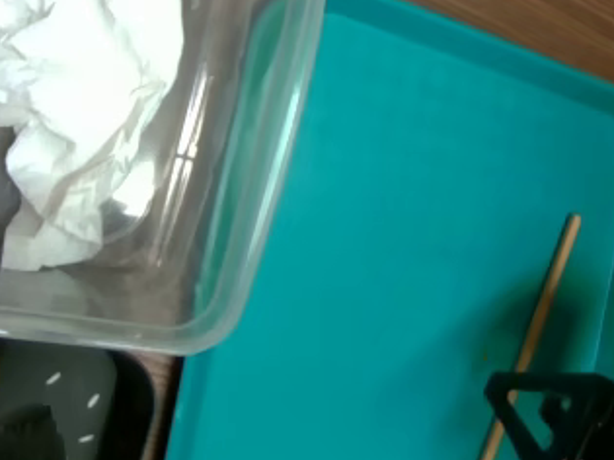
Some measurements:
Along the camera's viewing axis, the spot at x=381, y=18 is 33.4 centimeters out.
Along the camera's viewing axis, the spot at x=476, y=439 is 39.0 centimeters out.
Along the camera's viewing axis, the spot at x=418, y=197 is 35.9 centimeters out.
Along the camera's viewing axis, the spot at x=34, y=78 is 25.2 centimeters out.
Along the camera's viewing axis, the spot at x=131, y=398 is 30.3 centimeters out.
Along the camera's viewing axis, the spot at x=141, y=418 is 30.5 centimeters out.
